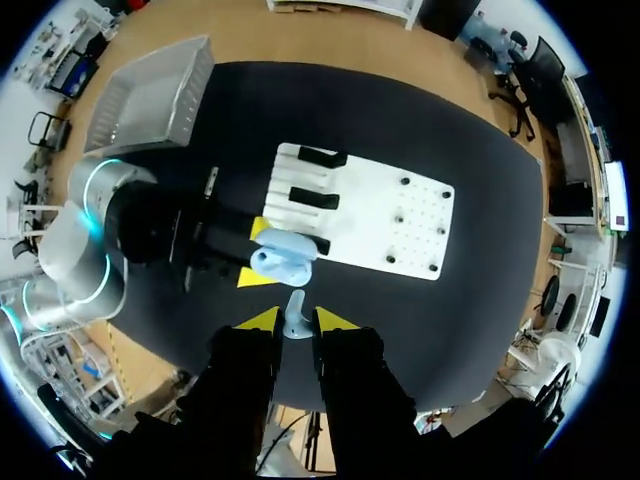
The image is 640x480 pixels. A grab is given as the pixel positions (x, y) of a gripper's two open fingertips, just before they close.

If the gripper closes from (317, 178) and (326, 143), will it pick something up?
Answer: Yes

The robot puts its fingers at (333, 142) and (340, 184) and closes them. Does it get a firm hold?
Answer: Yes

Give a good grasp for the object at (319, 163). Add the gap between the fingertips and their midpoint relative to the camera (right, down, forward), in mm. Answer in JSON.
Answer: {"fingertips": [[318, 173], [325, 148]], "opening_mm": 41, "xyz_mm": [22, -106, 293]}

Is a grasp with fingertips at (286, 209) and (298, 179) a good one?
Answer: No

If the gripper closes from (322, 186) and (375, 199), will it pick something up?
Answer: No

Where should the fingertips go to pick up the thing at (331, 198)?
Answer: [[282, 198], [345, 201]]

